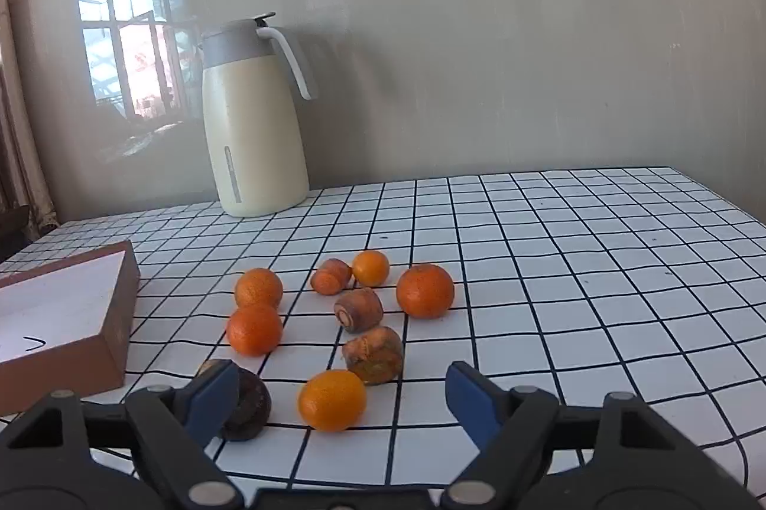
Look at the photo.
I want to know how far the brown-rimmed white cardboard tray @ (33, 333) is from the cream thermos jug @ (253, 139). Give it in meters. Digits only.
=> 0.367
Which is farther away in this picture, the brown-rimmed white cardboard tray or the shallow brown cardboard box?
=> brown-rimmed white cardboard tray
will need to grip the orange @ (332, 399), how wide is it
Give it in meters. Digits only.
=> 0.036
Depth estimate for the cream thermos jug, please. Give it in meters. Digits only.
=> 0.563
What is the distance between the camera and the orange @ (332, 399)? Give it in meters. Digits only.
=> 0.222
